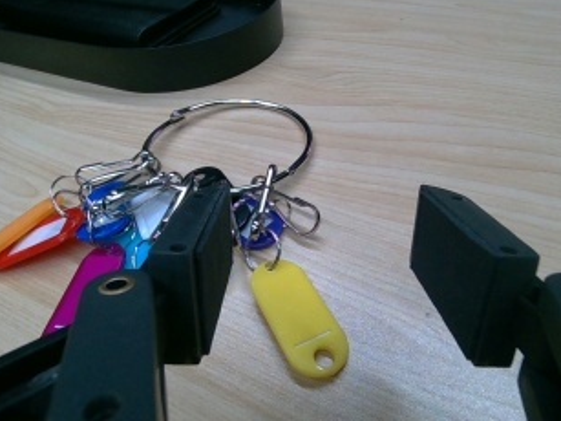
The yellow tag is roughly 20mm across.
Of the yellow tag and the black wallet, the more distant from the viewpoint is the black wallet.
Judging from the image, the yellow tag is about 42mm long.
